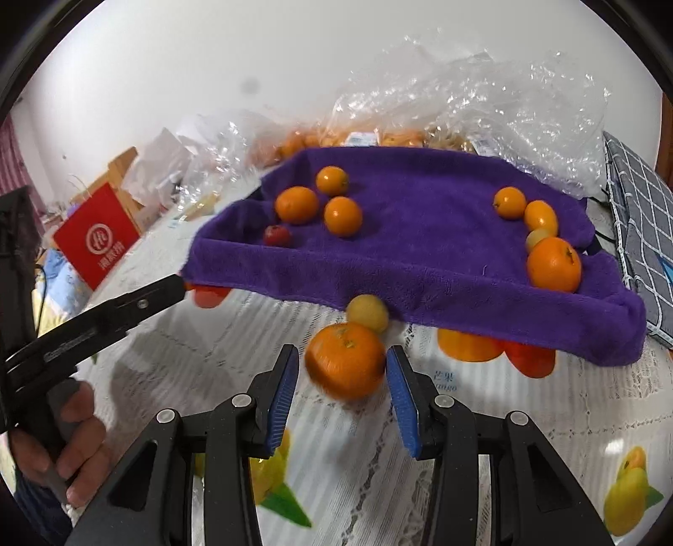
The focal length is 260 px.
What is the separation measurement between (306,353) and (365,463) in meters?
0.064

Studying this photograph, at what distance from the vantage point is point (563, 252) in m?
0.117

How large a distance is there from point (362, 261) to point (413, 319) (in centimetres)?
4.7

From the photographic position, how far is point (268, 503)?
9.3cm

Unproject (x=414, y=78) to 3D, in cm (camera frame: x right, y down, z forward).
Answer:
(11.2, -32.2, 29.3)

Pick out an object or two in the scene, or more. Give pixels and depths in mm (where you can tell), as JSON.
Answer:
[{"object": "purple towel", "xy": [420, 219], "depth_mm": 220}, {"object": "small yellow fruit", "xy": [367, 313], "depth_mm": 144}, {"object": "small red fruit", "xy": [277, 234], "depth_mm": 208}, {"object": "checked cloth", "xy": [639, 201]}, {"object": "orange", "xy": [345, 366], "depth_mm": 113}]

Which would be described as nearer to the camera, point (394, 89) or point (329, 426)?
point (329, 426)

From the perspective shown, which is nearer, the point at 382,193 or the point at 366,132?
the point at 382,193

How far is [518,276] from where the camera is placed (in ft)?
0.515

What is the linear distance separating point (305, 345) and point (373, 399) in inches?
2.17

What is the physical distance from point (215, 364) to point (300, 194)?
0.163 metres

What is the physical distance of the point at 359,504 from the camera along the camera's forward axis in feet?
0.295

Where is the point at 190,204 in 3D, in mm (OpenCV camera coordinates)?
(-219, -120, 318)

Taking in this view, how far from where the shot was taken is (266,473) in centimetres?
10.4

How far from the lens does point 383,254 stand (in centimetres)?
19.6

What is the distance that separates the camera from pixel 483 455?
0.095m

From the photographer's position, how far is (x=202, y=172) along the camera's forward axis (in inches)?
13.08

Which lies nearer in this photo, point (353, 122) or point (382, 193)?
point (382, 193)
